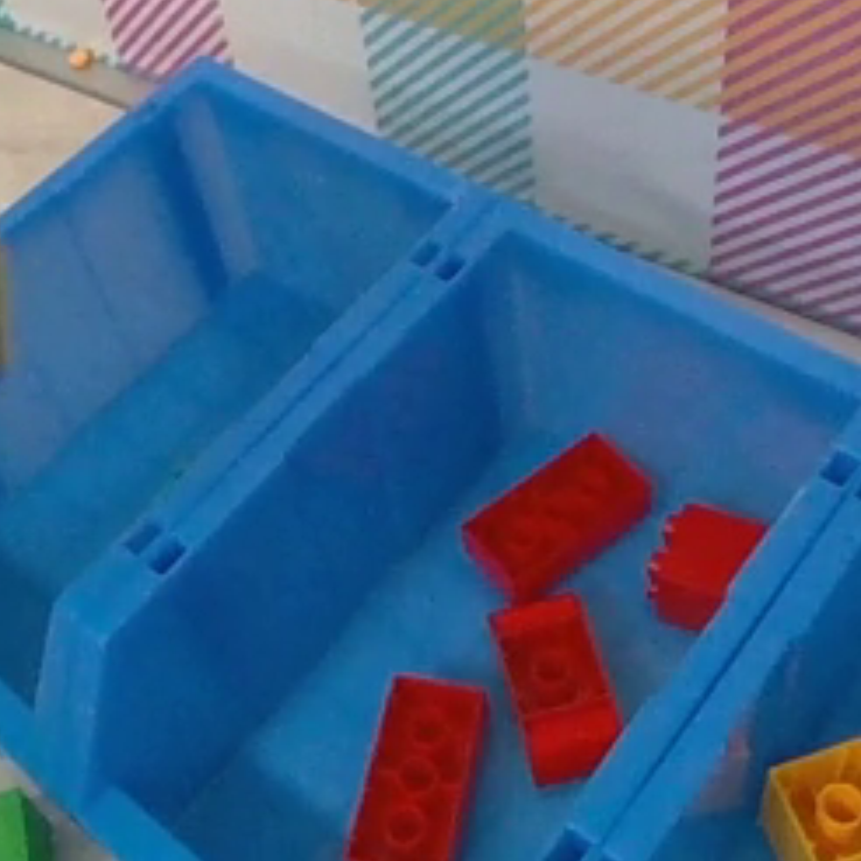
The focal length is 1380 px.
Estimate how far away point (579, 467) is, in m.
0.504
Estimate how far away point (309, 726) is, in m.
0.479
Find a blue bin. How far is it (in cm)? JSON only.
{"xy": [239, 649], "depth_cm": 44.6}
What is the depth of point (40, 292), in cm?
52.5
